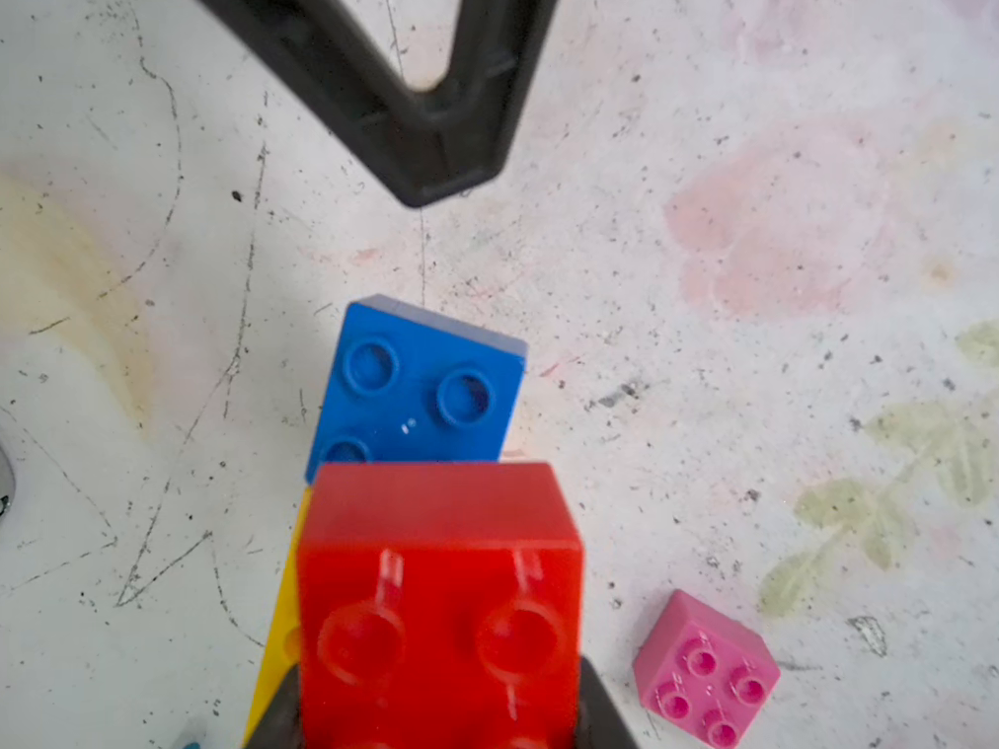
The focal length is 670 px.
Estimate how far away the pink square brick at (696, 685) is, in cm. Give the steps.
Physical span ≈ 3.5 cm
Opposite edges: (674, 724), (735, 621)
Span in the image = √((735 − 674)² + (724 − 621)²) = 120 px
Depth = focal length × physical span / span in the image = 670 × 3.5 / 120 = 19.5 cm
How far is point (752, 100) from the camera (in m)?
0.205
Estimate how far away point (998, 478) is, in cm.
20.6
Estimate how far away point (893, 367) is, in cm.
20.7
